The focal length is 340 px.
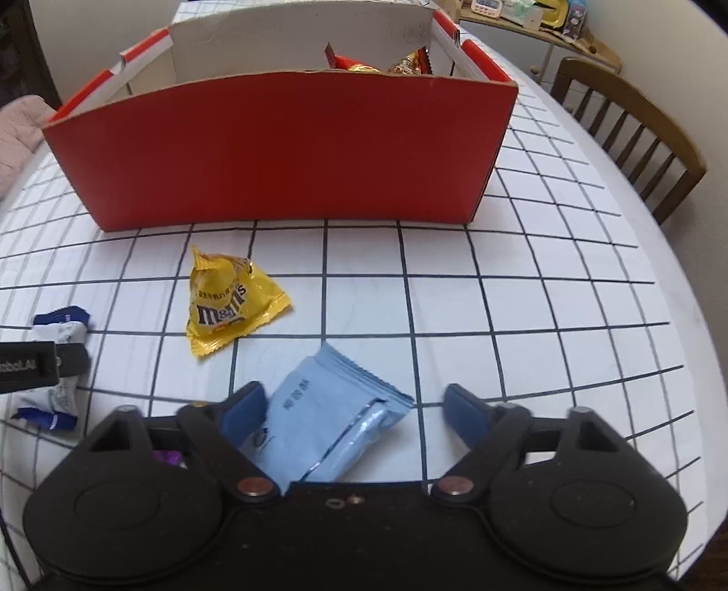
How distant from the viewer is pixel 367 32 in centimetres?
25.2

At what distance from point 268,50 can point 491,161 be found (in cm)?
26.3

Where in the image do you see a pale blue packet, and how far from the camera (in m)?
(323,428), 0.122 m

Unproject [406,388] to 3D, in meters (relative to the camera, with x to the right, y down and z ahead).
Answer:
(0.024, 0.040, 0.165)

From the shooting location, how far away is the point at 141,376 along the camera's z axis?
160mm

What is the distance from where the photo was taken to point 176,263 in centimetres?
19.7

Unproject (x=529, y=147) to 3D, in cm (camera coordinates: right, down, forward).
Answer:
(17.3, -16.3, 28.2)

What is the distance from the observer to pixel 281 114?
0.139 metres

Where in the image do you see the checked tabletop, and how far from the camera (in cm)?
(500, 296), 19.4 cm

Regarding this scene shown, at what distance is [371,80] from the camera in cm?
12.3

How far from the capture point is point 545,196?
24.6 cm

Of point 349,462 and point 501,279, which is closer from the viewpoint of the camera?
point 349,462

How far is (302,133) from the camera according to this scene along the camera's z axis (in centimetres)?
15.1

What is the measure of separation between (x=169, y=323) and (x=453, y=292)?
168 mm

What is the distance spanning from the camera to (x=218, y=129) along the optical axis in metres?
0.143

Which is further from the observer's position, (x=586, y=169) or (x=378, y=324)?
(x=586, y=169)

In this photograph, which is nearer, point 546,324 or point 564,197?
point 546,324

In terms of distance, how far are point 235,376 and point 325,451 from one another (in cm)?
7.2

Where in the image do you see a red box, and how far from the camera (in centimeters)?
[282, 150], 16.1 centimeters

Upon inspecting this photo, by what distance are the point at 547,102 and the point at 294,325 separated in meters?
0.454
